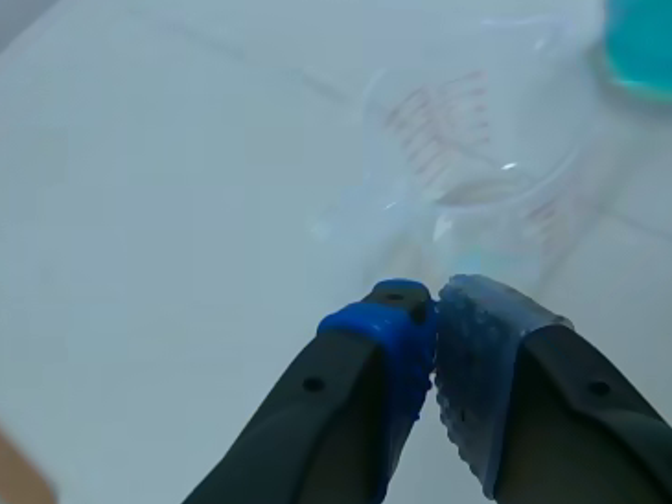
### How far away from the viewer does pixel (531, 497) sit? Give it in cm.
Pixel (531, 497) sits about 9.9 centimeters away.

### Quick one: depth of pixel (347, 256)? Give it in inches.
Maybe 14.7 inches.

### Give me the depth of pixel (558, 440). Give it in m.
Looks like 0.089 meters.

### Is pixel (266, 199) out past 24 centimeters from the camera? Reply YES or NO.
YES

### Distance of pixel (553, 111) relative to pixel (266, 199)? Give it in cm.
About 16.4 centimeters, straight-line.

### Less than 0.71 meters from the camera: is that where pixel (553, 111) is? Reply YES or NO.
YES

